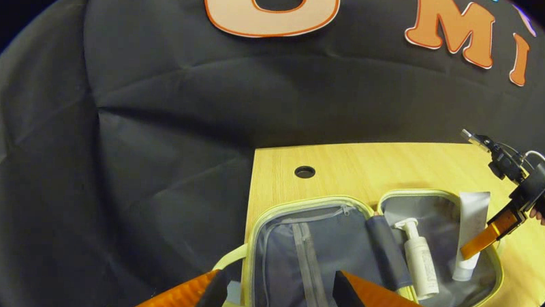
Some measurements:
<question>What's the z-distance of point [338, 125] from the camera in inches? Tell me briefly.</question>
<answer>25.5 inches from the camera.</answer>
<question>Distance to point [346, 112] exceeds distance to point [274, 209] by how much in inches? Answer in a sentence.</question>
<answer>I'd say 7.9 inches.</answer>
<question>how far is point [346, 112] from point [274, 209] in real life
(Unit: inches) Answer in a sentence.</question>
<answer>They're about 15.4 inches apart.</answer>
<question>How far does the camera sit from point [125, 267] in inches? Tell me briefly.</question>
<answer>Depth: 18.1 inches.</answer>
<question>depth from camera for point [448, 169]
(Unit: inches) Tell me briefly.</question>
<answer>Close to 22.4 inches.</answer>
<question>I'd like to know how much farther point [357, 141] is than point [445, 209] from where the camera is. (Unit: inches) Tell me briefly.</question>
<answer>Estimated 12.9 inches.</answer>
